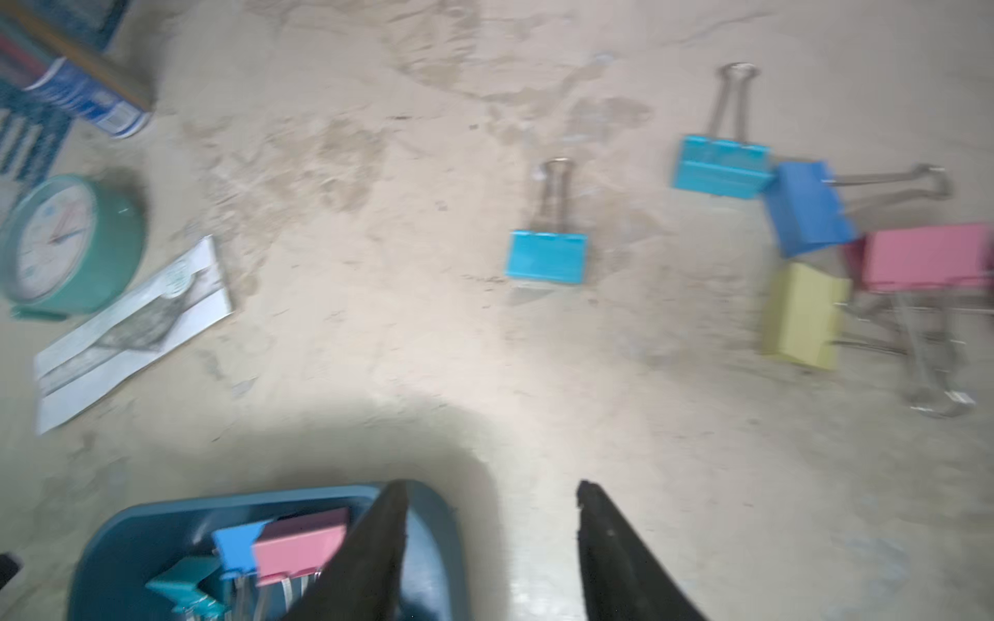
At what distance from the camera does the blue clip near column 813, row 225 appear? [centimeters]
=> It's about 20.6 cm away.
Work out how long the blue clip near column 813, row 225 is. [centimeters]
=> Roughly 5.3 cm.
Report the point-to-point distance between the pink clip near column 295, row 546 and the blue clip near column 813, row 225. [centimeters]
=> roughly 36.4 cm
